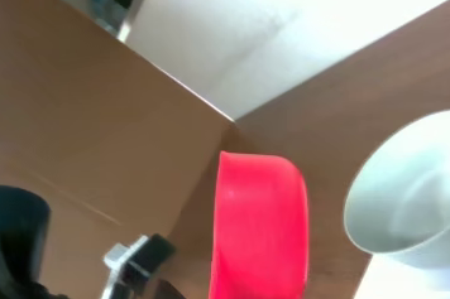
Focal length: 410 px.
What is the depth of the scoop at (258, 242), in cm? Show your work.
True size ~ 2.7 cm
Edges: (213, 240), (308, 246)
Size in pixels = sqrt((308 - 213)**2 + (246 - 240)**2) = 95 px
Depth = focal length * true size / size in pixels = 410 * 2.7 / 95 = 11.7 cm
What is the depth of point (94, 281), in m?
0.98
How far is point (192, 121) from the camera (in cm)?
112.5
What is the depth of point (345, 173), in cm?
52.9
